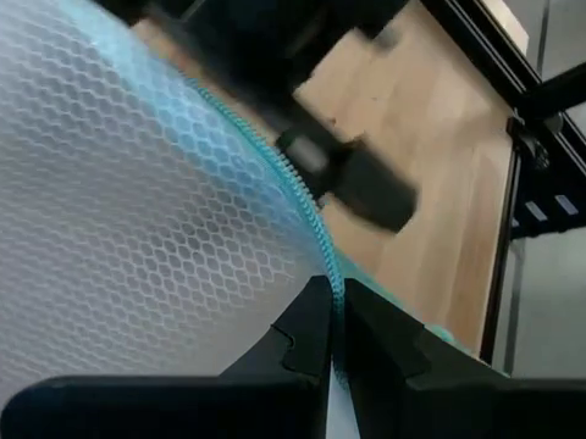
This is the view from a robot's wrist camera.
[request] Report the depth value at the spot at (x=403, y=88). Use mm.
[reply] The image puts the spot at (x=403, y=88) at a depth of 389 mm.
[request] How far is the spot at (x=315, y=355) from where the picture was taken (mm)?
[reply] The estimated depth of the spot at (x=315, y=355) from the camera is 62 mm.
[request] What is the distance between the camera and the spot at (x=526, y=314) (mm)?
[reply] The spot at (x=526, y=314) sits 2108 mm from the camera.
[request] Estimate how far the spot at (x=403, y=88) lies from the spot at (x=315, y=355) in the physical scene. Use mm.
[reply] From the spot at (x=315, y=355) to the spot at (x=403, y=88) it is 375 mm.
